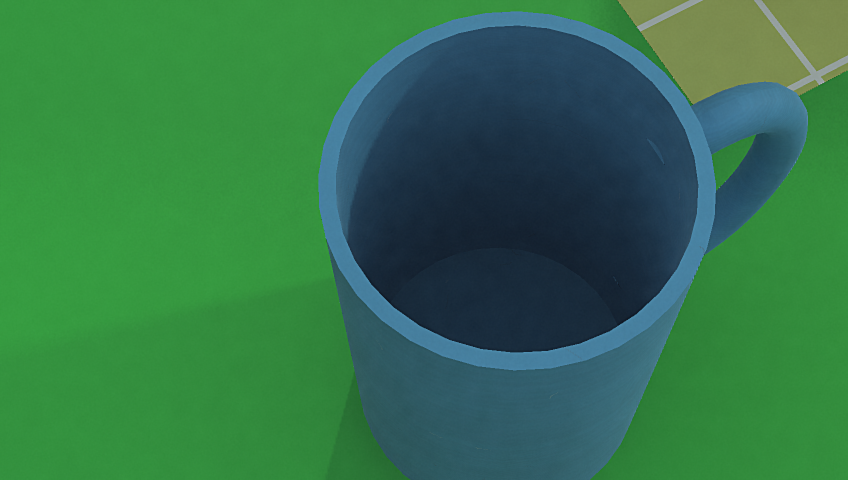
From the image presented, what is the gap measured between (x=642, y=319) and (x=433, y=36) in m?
0.064

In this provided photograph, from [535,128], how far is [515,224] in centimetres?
4.9

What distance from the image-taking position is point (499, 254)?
13.40 inches

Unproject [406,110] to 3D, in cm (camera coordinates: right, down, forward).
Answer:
(-0.3, -2.5, 26.1)

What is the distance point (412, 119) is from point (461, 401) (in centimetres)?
5.8

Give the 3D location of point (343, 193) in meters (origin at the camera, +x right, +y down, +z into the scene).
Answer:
(-0.015, -0.008, 0.248)

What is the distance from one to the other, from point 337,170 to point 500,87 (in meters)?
0.046

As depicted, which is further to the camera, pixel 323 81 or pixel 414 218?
pixel 323 81

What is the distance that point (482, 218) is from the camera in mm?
324

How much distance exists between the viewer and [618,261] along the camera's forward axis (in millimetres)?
309

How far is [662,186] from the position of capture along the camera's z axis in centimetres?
26.1

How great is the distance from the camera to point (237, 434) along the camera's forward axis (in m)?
0.328

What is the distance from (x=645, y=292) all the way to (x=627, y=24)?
0.337 feet

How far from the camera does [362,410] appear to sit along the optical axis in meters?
0.329

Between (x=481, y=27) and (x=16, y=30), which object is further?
(x=16, y=30)

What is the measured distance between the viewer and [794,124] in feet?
0.877

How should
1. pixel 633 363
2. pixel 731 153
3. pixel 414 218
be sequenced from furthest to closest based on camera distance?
pixel 731 153, pixel 414 218, pixel 633 363

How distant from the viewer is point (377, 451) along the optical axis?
0.325 metres

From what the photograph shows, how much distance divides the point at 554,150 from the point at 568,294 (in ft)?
0.191

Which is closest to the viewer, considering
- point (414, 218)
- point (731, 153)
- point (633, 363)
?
point (633, 363)

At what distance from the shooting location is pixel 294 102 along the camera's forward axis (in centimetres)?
36.3

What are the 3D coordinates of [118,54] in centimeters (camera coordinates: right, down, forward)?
(-8.3, -5.0, 37.0)

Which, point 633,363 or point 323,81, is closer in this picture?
point 633,363
